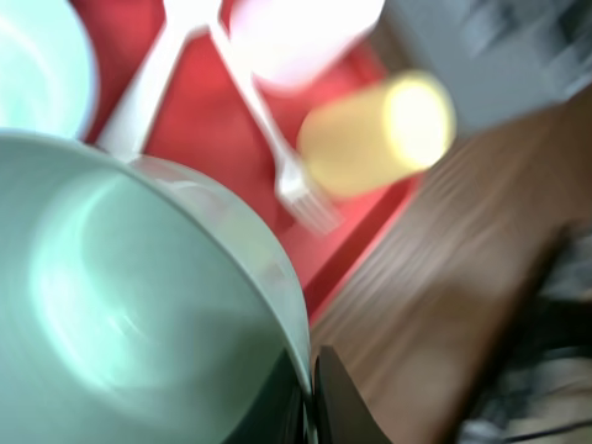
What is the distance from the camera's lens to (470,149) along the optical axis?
15.39 inches

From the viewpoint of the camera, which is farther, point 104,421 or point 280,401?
point 104,421

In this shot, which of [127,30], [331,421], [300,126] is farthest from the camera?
[300,126]

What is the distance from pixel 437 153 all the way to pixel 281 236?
113 mm

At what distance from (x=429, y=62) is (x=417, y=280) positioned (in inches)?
7.99

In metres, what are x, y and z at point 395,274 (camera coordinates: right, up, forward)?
(0.082, -0.043, 0.327)

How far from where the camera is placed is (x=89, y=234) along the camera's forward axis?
110 mm

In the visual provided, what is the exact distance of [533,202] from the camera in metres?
0.44

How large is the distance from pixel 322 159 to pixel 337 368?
0.675 feet

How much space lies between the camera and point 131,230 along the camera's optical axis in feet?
0.36

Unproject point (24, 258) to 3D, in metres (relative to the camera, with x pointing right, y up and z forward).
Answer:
(-0.072, -0.010, 0.109)

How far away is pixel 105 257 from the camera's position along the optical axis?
0.11 metres

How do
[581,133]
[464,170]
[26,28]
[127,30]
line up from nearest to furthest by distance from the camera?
[26,28] < [127,30] < [464,170] < [581,133]

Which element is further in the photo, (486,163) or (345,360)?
(486,163)

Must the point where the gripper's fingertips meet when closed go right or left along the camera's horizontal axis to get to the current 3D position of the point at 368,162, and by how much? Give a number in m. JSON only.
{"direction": "right", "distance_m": 0.042}

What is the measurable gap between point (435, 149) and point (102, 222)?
19.0 cm

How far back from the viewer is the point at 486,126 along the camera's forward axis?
1.241ft

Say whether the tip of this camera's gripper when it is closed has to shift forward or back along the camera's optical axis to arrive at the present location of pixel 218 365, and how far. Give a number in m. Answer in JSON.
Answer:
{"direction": "forward", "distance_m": 0.023}

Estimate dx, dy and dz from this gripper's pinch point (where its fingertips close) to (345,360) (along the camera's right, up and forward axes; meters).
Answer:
(0.034, -0.069, 0.201)

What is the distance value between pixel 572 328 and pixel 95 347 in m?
0.42

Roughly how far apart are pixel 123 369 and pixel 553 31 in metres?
0.36

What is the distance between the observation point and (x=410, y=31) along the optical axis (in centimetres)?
35.8

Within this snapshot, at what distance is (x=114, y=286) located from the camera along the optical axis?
11.3 centimetres

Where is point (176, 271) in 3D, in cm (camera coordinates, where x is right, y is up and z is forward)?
(-3.2, -1.4, 11.1)

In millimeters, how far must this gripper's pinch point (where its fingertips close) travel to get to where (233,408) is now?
39

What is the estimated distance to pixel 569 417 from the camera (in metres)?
0.38

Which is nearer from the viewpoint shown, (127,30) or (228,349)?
(228,349)
